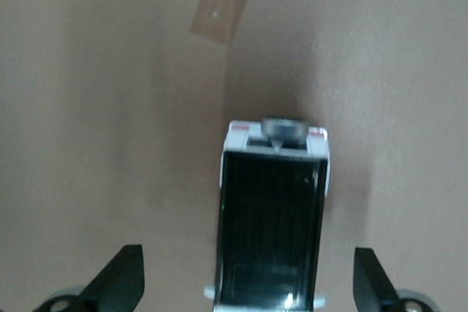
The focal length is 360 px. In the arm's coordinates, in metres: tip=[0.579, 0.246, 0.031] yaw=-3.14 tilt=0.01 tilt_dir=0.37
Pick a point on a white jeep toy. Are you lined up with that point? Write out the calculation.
White jeep toy: pixel (271, 227)
Spot straight below the gripper: (251, 256)
Gap right in the picture ~ 0.010 m
Gap up in the picture ~ 0.023 m
Picture right, in the arm's axes = (cos(yaw), sin(yaw)) = (cos(-3.14), sin(-3.14)) = (-1.000, -0.002)
Picture up, in the arm's axes = (-sin(yaw), cos(yaw)) = (0.002, -1.000)
Move = gap right * picture right + gap up * picture up = 0.010 * (-1.000, -0.002) + 0.023 * (0.002, -1.000) = (-0.010, -0.023) m
New position = tip + move = (0.579, 0.246) + (-0.010, -0.023) = (0.569, 0.223) m
Length of the move = sqrt((-0.010)**2 + (-0.023)**2) = 0.025 m
Lined up (within 0.02 m)? 0.025 >= 0.02, so no
